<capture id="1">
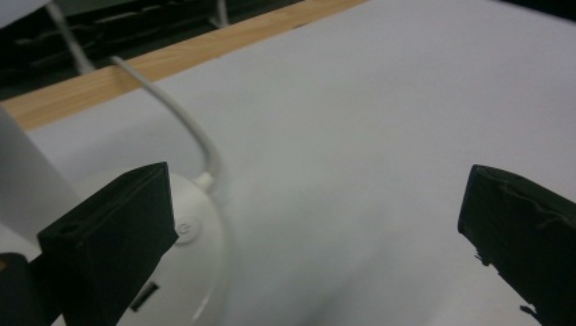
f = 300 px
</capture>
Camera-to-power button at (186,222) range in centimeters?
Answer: It's roughly 15.3 centimeters from the lens.
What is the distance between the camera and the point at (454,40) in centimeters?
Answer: Close to 35.2 centimeters.
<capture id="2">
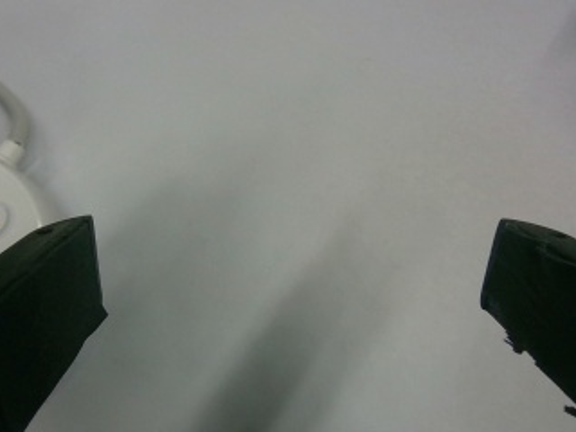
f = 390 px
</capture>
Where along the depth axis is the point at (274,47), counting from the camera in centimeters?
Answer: Roughly 23.6 centimeters.
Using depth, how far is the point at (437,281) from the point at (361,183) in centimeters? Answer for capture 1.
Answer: They're about 7.7 centimeters apart.
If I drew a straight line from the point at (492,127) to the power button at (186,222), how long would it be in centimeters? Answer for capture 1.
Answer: About 25.5 centimeters, straight-line.
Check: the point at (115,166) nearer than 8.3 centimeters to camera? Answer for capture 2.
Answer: Nope.
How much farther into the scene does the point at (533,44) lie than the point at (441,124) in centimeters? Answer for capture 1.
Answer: Something like 9.4 centimeters.
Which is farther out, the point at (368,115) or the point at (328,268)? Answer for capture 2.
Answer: The point at (368,115) is further away.
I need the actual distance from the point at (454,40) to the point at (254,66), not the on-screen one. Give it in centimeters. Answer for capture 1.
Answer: Looks like 24.4 centimeters.
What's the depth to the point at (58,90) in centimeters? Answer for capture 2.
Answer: It's about 20.6 centimeters away.
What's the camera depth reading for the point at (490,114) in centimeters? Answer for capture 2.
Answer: Somewhere near 23.2 centimeters.
